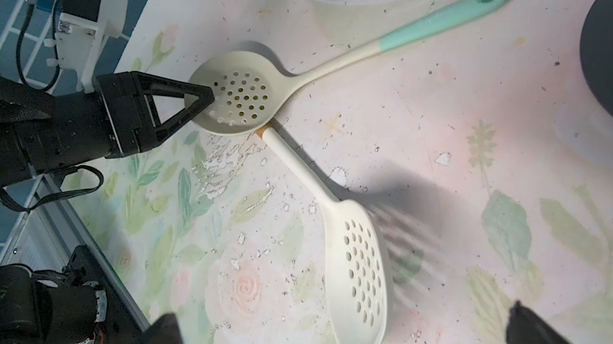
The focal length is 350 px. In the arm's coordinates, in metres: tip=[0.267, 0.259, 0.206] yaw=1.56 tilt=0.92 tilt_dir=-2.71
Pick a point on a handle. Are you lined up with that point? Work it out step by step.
Handle: at (487, 2)
Where the gripper would land, going straight down: (467, 283)
Offset right in the image ~ 0.042 m
Offset up in the image ~ 0.210 m
Image right, in the arm's axes = (cos(yaw), sin(yaw)) = (cos(1.56), sin(1.56)) = (0.011, 1.000)
Image up, in the arm's axes = (-sin(yaw), cos(yaw)) = (-1.000, 0.011)
Move = offset right * image right + offset up * image up = 0.042 * (0.011, 1.000) + 0.210 * (-1.000, 0.011) = (-0.210, 0.044) m
Goal = tip + move = (0.267, 0.259) + (-0.210, 0.044) = (0.057, 0.303) m
Length of the move = sqrt((-0.210)**2 + 0.044**2) = 0.215 m
Lined up (within 0.02 m)? 0.215 >= 0.02, so no
